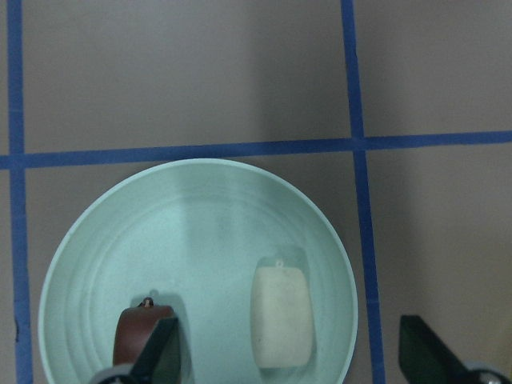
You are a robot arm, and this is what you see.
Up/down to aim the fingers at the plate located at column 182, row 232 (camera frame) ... up
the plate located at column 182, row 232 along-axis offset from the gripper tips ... 10.0 cm
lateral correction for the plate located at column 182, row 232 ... left
